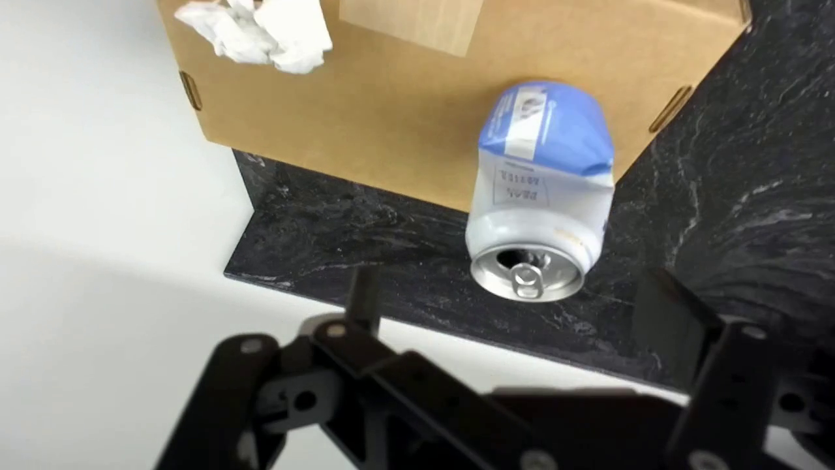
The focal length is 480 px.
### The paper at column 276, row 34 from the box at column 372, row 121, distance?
9.5 cm

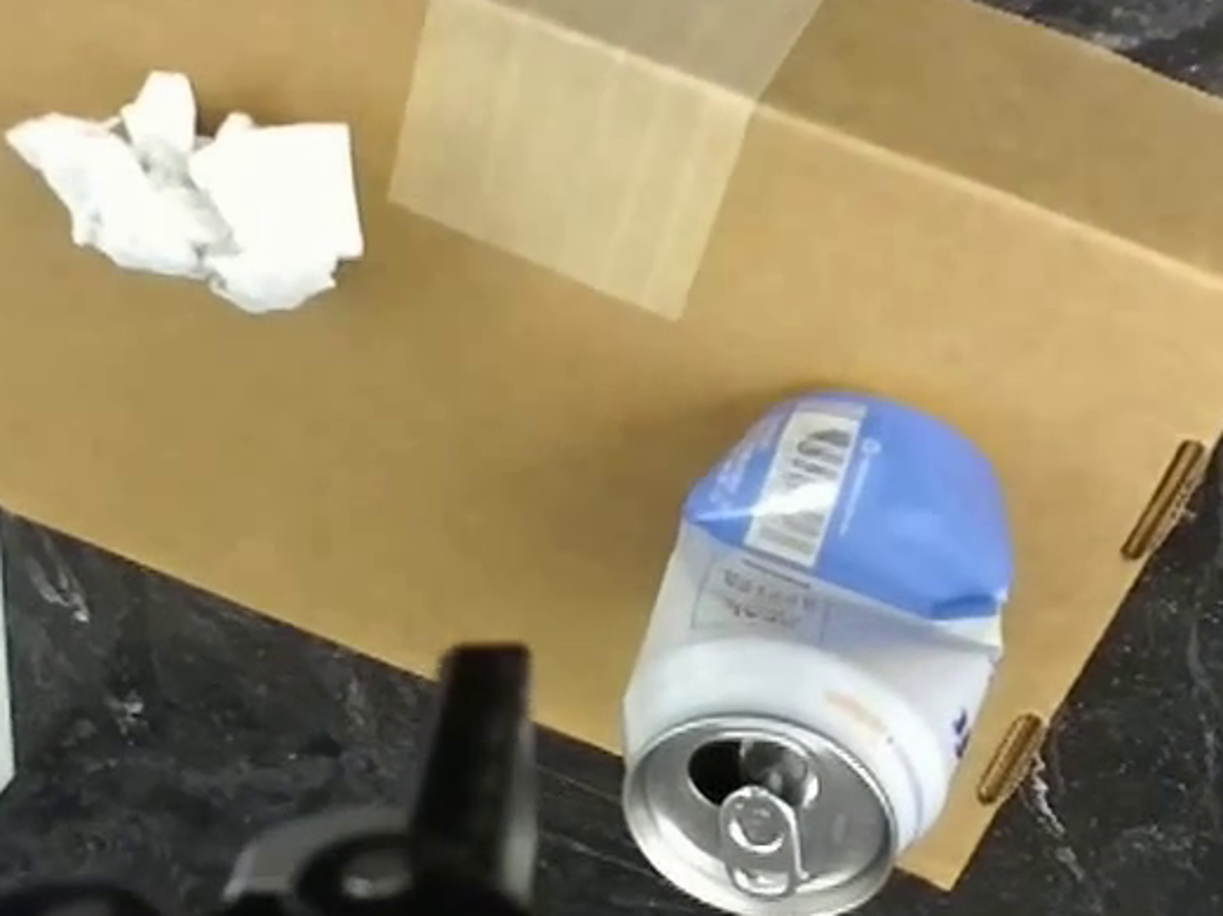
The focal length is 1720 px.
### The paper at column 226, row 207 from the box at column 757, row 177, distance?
11.9 cm

